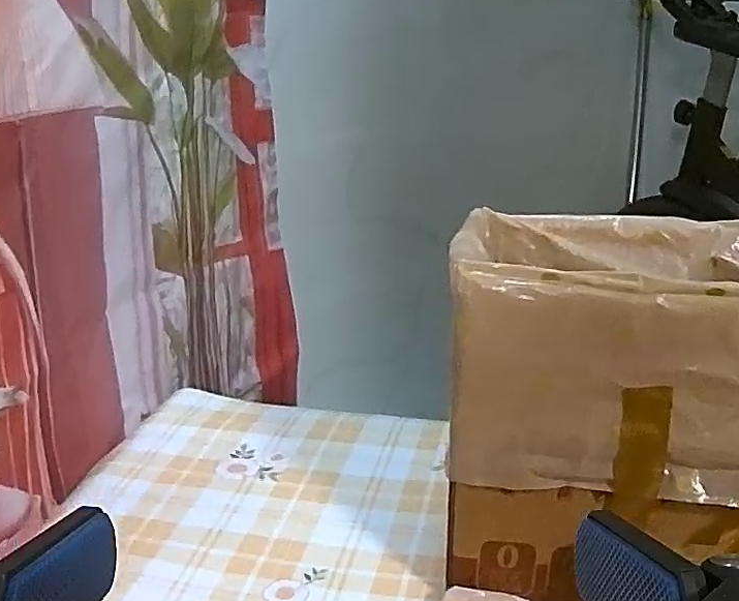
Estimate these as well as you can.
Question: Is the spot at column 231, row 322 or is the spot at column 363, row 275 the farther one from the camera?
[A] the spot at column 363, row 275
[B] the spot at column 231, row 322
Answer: [A] the spot at column 363, row 275

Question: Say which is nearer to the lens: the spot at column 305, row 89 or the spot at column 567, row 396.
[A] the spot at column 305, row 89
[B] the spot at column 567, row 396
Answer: [B] the spot at column 567, row 396

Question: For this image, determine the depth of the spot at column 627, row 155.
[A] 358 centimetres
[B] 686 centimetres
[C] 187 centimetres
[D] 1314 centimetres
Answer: [C] 187 centimetres

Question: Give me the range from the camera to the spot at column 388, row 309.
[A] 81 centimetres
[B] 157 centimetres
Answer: [B] 157 centimetres

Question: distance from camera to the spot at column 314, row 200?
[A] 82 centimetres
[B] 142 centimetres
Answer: [B] 142 centimetres

